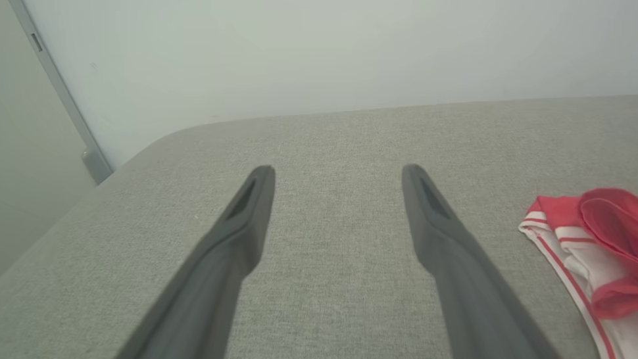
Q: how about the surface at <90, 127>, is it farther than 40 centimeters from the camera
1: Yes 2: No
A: 1
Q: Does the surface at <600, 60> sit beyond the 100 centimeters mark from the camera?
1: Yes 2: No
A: 2
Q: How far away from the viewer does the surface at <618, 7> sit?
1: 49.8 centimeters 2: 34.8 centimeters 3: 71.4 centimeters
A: 1
